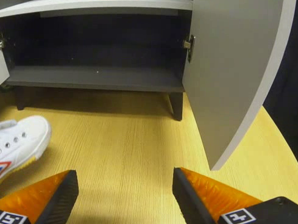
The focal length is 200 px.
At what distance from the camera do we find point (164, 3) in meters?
0.32

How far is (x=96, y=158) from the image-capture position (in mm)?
410

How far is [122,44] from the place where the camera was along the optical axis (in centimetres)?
63.9

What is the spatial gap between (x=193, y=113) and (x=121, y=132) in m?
0.20

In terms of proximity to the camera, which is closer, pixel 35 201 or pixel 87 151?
pixel 35 201

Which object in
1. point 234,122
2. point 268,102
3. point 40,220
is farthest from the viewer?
point 268,102

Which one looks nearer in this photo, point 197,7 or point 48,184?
point 48,184

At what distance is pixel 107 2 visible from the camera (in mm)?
312

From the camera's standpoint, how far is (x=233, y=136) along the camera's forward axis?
8.28 inches

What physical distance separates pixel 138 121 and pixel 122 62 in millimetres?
190

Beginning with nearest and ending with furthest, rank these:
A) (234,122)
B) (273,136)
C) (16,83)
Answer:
1. (234,122)
2. (16,83)
3. (273,136)

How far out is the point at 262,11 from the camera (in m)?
0.13

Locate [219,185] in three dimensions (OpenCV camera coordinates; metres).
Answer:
(0.048, 0.056, 0.116)

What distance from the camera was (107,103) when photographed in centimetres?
57.0

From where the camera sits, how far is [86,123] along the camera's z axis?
0.49 meters

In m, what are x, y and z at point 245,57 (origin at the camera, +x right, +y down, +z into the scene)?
(0.103, -0.060, 0.180)

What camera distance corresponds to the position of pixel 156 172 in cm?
39.9

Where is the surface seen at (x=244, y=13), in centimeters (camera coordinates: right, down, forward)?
(10.6, -11.1, 16.3)

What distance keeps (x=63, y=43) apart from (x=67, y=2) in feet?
1.17

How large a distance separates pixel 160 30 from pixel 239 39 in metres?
0.51

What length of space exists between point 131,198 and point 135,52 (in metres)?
0.47

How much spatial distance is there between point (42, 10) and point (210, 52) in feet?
1.12

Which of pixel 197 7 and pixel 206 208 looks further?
pixel 197 7
